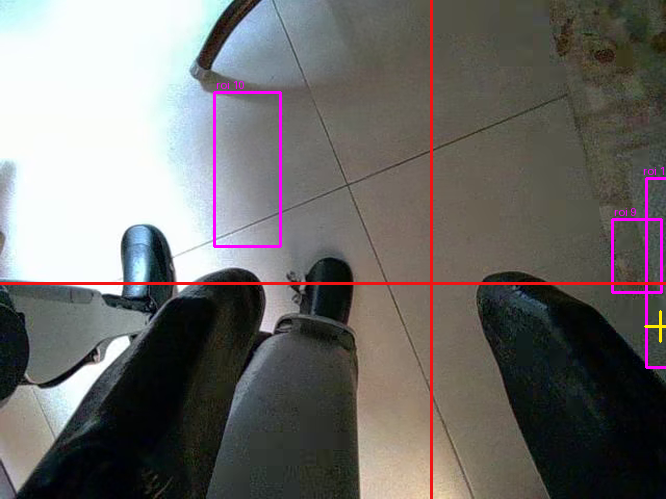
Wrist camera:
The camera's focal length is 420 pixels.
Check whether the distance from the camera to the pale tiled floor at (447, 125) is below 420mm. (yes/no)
no

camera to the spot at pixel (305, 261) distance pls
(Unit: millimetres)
approximately 623mm

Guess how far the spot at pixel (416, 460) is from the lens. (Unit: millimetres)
approximately 649mm

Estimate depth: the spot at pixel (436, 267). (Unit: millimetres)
approximately 614mm

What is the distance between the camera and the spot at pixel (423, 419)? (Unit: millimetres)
approximately 640mm

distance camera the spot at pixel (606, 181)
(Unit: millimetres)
approximately 596mm

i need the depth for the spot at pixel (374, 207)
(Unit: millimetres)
approximately 610mm

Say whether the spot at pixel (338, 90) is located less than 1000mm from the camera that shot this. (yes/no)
yes

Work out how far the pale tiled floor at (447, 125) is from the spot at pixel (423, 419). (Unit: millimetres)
approximately 442mm

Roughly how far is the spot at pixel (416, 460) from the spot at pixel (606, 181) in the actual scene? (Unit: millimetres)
approximately 503mm

